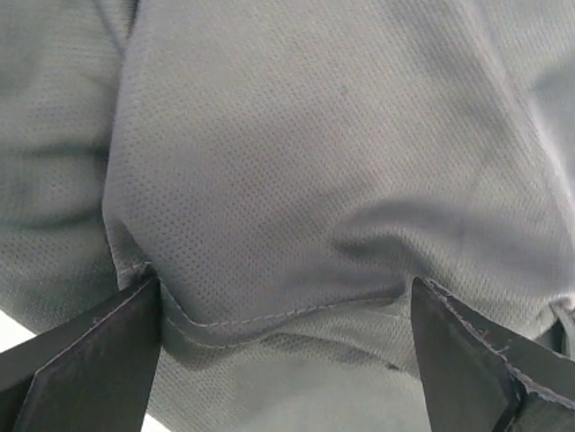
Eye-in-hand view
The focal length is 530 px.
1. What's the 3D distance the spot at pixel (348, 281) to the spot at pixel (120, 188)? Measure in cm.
7.0
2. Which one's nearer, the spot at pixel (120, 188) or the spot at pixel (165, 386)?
spot at pixel (120, 188)
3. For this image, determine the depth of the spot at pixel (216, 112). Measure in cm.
13.4
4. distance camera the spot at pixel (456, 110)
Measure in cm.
15.0
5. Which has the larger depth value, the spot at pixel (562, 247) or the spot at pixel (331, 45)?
spot at pixel (562, 247)
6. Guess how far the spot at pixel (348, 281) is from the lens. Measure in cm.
15.7
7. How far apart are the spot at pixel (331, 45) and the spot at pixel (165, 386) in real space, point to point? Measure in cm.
11.0
